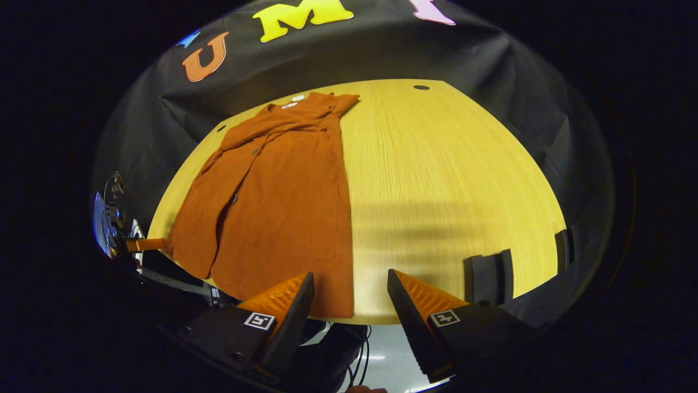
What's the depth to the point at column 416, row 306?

The point at column 416, row 306 sits about 8.3 centimeters away.

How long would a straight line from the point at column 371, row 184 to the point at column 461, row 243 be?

Straight line: 13.7 centimeters.

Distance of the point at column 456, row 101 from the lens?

Approximately 33.8 centimeters.

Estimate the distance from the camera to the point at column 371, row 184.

Estimated at 22.4 centimeters.

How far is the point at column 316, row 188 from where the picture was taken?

That's 23.6 centimeters.

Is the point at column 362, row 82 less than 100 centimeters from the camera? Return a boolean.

True

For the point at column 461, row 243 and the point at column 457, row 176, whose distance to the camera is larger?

The farther one is the point at column 457, row 176.

